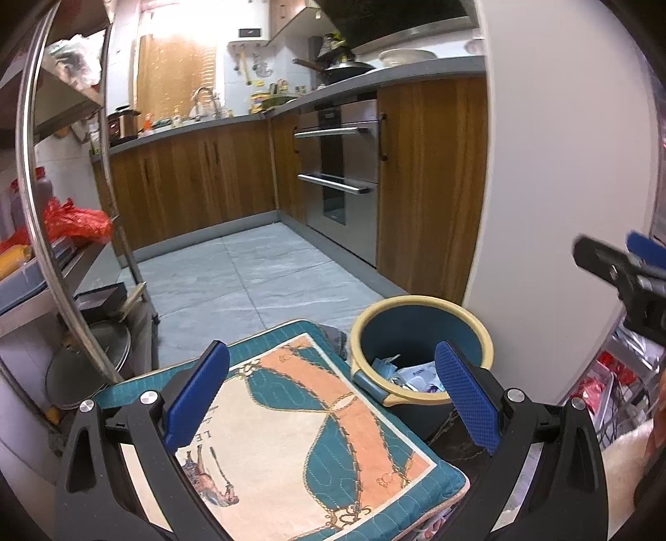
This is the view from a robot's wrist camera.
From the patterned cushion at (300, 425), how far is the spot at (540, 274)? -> 448 millimeters
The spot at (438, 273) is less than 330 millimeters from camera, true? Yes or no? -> no
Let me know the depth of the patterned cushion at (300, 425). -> 320 millimeters
